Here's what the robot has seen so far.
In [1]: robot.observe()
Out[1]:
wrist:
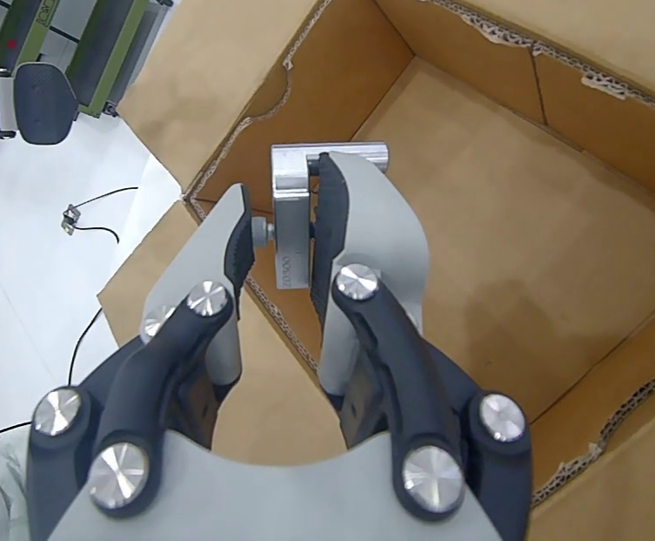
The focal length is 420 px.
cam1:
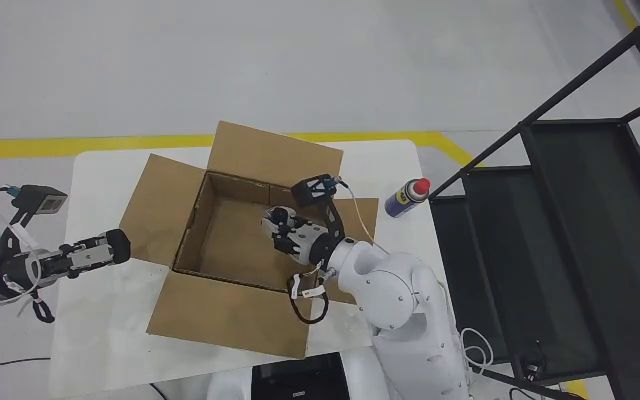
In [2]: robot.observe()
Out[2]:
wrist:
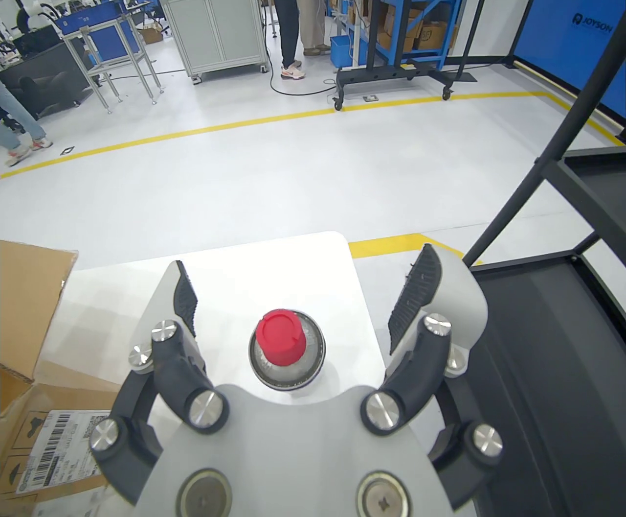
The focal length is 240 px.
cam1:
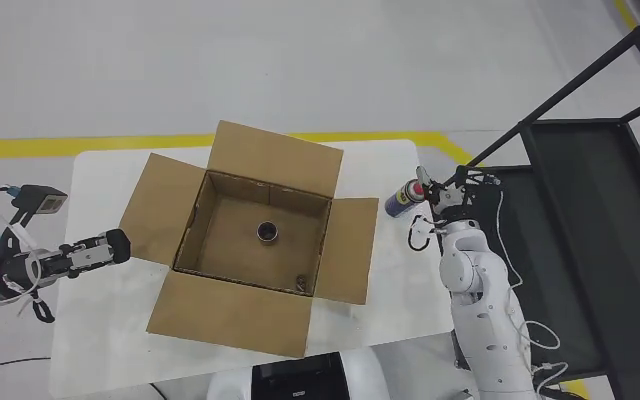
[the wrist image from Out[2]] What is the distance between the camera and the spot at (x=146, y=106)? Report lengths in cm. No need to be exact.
255
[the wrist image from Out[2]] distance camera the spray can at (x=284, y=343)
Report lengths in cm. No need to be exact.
15
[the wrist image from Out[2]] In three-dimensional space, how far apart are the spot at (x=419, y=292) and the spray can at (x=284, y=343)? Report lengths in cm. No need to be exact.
9
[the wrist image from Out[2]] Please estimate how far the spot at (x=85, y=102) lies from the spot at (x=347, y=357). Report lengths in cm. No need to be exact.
465
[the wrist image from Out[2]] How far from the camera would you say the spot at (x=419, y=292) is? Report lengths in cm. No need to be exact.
9
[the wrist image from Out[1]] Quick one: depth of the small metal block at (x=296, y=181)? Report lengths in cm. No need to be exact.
12
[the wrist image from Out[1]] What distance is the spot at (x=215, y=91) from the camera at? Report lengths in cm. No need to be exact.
32
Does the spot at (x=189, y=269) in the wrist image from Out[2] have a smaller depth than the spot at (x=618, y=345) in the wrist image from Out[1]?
nope
